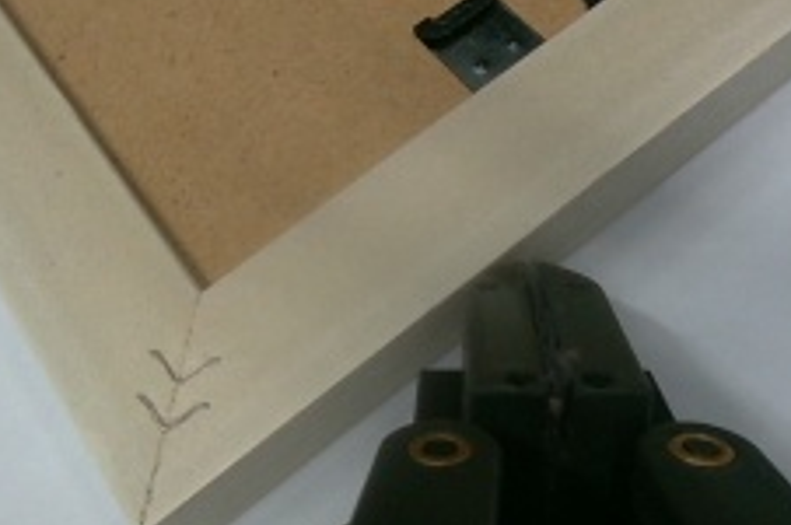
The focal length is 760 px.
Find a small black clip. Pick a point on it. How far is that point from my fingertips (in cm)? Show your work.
Where the fingertips would meet: pixel (509, 351), depth ≈ 11.2 cm
Small black clip: pixel (481, 40), depth ≈ 14.2 cm
Ahead = object depth − fingertip depth = 14.2 − 11.2 = 3.0 cm
Right of the fingertips ≈ -0.3 cm
Down from the fingertips ≈ -5.6 cm
Distance = √(ahead² + right² + down²) = √(3.0² + (-0.3)² + (-5.6)²) = 6.4 cm
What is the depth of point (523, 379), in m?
0.079
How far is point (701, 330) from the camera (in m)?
0.124
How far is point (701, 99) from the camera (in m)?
0.110
